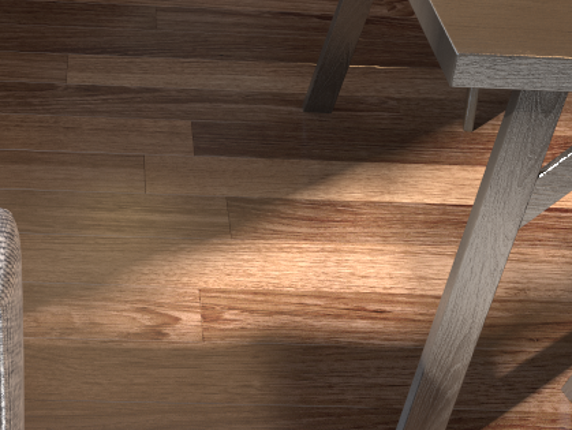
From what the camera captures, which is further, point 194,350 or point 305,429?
point 194,350

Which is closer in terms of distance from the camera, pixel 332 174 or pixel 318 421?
pixel 318 421

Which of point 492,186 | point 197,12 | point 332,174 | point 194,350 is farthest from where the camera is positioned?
point 197,12

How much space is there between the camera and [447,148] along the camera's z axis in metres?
2.66

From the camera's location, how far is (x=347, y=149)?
2610 millimetres

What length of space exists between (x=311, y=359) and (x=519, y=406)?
34 centimetres

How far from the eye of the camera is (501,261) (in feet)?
5.60

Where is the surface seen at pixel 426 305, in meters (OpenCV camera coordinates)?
(0.25, 0.16, 2.18)

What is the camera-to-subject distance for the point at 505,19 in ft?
5.16

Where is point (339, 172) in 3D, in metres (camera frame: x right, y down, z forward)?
(0.11, -0.09, 2.53)

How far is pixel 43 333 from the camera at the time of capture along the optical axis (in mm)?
1989

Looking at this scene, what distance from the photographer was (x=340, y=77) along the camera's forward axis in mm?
2671

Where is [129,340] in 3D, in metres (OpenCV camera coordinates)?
(-0.26, 0.21, 2.00)

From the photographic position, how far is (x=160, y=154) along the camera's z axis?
2.51 meters

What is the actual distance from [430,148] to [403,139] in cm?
6

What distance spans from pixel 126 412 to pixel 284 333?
13.3 inches

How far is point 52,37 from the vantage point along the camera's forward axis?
291cm

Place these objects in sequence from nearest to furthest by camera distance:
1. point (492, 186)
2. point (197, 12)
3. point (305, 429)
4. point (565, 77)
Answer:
point (565, 77)
point (492, 186)
point (305, 429)
point (197, 12)

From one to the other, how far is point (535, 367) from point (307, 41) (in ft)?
4.07

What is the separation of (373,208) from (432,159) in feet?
0.84

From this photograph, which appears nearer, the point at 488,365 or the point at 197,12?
the point at 488,365

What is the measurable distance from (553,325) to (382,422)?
43 centimetres

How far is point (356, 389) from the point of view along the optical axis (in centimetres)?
197
